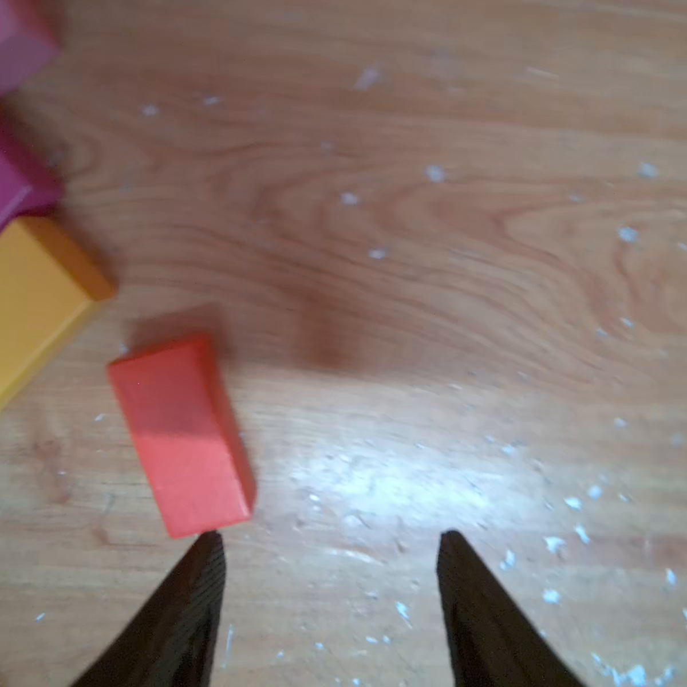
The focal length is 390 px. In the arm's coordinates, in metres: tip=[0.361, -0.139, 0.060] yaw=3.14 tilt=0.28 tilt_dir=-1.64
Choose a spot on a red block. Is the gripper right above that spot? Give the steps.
Red block: pixel (181, 434)
Where the gripper would land: (324, 461)
Gap right in the image ~ -0.044 m
Gap up in the image ~ 0.017 m
Image right, in the arm's axes = (cos(yaw), sin(yaw)) = (cos(3.14), sin(3.14)) = (-1.000, 0.002)
Image up, in the arm's axes = (-sin(yaw), cos(yaw)) = (-0.002, -1.000)
Move = gap right * image right + gap up * image up = -0.044 * (-1.000, 0.002) + 0.017 * (-0.002, -1.000) = (0.044, -0.017) m
Goal = tip + move = (0.361, -0.139) + (0.044, -0.017) = (0.405, -0.156) m
Distance to move = sqrt(0.044**2 + (-0.017)**2) = 0.047 m
Lined up (within 0.02 m)? 0.047 >= 0.02, so no
